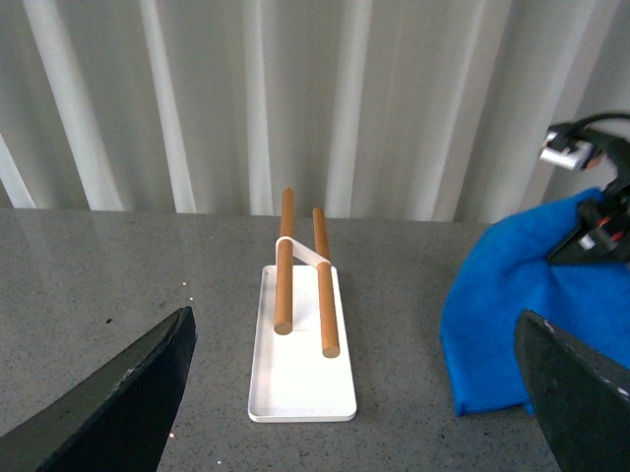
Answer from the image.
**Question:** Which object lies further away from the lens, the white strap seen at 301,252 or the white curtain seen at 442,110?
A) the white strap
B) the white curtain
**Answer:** B

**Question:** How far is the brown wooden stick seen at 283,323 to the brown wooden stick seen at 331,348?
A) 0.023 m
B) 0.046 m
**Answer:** B

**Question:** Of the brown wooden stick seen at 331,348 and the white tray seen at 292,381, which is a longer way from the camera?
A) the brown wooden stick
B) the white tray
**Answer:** B

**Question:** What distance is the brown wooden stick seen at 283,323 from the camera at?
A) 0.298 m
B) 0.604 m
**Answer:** A

